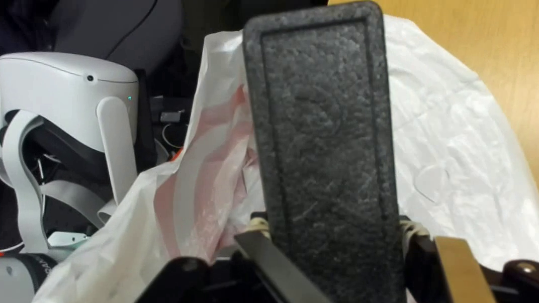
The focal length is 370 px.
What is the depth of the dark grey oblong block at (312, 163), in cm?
14.1
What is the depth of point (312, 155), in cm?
14.0
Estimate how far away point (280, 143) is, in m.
0.141
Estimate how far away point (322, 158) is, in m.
0.140
